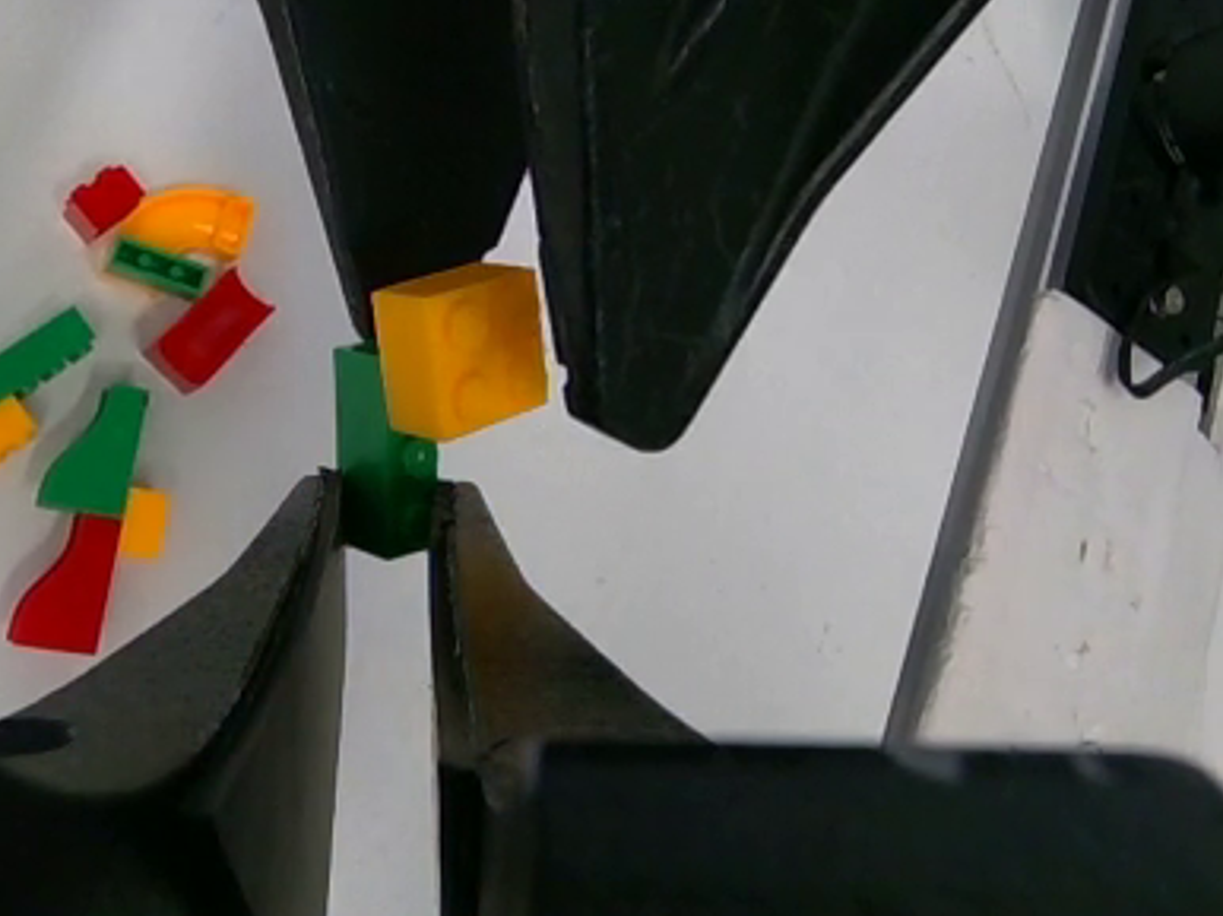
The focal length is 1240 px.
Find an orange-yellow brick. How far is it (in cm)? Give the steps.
Position in the image: (461, 331)
Edge pixels: (451, 271), (474, 427)
Size in pixels = √((474 - 451)² + (427 - 271)²) = 158 px
Actual size ≈ 1.7 cm
Depth = focal length × actual size / size in pixels = 1240 × 1.7 / 158 = 13.3 cm
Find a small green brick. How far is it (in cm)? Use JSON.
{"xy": [39, 356], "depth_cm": 29.2}
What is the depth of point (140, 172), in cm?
32.3
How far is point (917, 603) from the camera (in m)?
0.410
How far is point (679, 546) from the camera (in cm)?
37.4
